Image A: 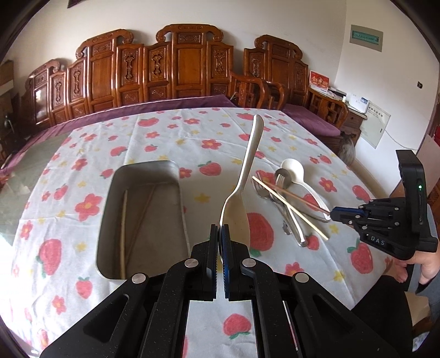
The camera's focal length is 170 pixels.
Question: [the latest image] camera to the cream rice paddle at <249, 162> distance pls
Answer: 145 millimeters.

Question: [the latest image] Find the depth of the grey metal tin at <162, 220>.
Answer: 267 millimeters.

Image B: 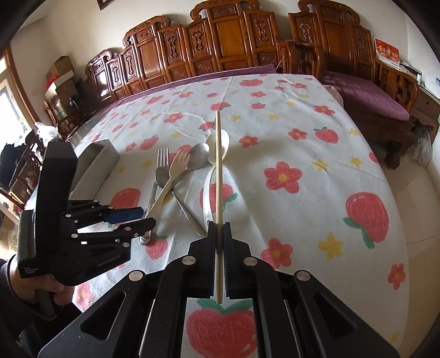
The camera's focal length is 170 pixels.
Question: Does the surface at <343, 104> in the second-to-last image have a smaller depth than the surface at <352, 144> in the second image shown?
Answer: No.

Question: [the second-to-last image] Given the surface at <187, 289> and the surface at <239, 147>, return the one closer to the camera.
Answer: The surface at <187, 289>.

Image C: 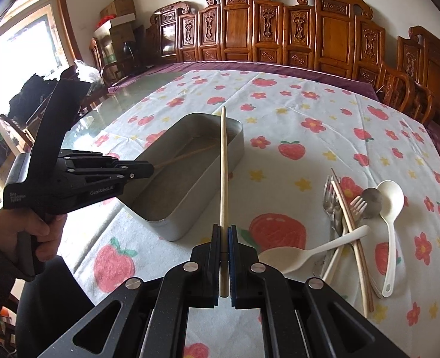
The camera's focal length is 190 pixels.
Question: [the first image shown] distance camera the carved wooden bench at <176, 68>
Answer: 1019 millimeters.

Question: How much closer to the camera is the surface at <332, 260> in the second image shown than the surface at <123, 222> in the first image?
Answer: 106 millimeters.

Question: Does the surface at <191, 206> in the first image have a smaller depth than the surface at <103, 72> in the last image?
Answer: Yes.

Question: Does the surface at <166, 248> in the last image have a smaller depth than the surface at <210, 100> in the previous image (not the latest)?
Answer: Yes.

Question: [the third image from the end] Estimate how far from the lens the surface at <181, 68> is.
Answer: 1030 millimeters.

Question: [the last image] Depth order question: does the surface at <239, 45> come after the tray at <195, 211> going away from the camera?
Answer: Yes.

